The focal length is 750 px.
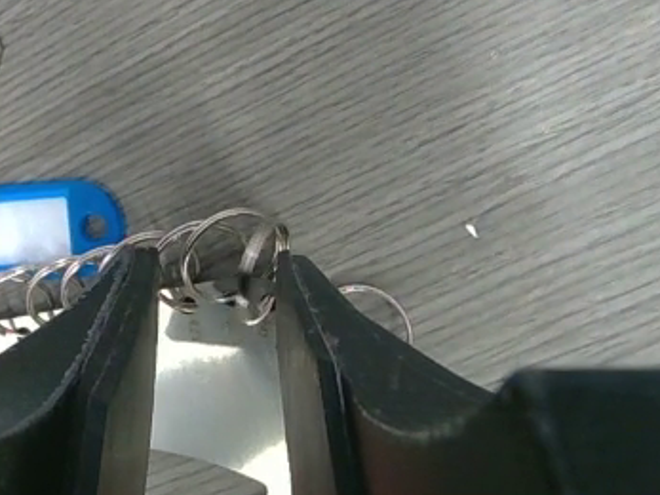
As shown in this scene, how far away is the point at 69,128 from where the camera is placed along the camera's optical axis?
0.522 feet

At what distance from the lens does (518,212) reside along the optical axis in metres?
0.160

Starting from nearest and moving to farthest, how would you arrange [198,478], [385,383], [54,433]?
[54,433] < [385,383] < [198,478]

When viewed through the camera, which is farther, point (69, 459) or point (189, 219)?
point (189, 219)

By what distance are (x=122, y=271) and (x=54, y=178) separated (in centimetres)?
4.7

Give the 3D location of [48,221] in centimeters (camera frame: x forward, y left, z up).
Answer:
(16.3, 6.4, 0.6)

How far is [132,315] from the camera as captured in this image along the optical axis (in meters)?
0.109

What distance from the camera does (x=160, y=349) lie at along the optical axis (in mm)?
166

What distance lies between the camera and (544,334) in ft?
0.547

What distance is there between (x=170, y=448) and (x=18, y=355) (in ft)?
0.291

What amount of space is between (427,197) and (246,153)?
0.039 metres

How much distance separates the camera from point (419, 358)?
0.308 ft

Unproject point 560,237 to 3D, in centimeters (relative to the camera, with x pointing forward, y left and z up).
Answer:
(16.1, -4.7, 0.3)

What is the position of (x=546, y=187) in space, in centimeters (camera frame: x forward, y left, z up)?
(15.9, -4.4, 1.3)

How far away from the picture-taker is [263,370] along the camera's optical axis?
0.167m

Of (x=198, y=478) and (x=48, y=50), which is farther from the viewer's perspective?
(x=198, y=478)

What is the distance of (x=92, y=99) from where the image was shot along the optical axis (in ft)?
0.516

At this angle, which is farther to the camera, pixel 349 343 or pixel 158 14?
pixel 158 14

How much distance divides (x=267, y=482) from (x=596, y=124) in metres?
0.105

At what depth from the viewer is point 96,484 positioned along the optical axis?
0.260 ft

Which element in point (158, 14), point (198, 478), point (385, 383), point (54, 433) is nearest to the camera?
point (54, 433)

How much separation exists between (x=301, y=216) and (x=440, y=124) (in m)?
0.035
